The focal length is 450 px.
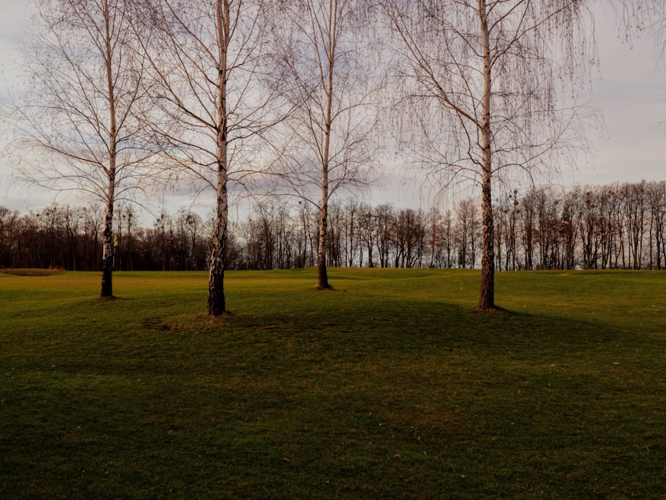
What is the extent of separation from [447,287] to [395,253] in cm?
5013

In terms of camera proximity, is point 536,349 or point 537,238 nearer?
point 536,349

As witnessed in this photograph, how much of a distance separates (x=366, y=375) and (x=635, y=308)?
15.4 m

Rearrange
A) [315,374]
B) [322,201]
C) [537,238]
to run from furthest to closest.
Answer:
[537,238], [322,201], [315,374]

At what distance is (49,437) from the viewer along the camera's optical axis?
5703mm

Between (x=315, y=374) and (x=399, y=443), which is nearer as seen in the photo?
(x=399, y=443)

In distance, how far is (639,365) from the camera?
10.1 meters

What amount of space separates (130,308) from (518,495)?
13884mm

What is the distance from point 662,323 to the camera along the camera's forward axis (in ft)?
50.8

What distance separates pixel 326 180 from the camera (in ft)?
69.9

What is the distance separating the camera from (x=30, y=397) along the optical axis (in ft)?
23.0

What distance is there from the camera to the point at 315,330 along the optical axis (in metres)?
11.9

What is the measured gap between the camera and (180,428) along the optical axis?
6.16 m

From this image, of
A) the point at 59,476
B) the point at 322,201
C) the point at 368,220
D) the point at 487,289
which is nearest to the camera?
the point at 59,476

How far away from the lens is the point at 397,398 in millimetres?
7623

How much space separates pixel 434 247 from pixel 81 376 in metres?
72.1

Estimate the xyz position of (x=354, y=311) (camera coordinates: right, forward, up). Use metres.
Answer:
(0.68, 14.21, -1.96)

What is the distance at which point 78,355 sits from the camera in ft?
31.5

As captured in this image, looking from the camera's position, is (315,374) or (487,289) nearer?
(315,374)

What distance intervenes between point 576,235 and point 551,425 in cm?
6692

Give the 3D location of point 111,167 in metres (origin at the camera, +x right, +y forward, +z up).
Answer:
(-8.30, 16.42, 3.10)

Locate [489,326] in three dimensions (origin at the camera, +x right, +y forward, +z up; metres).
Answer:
(4.57, 13.22, -2.23)

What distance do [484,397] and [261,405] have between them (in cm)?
381
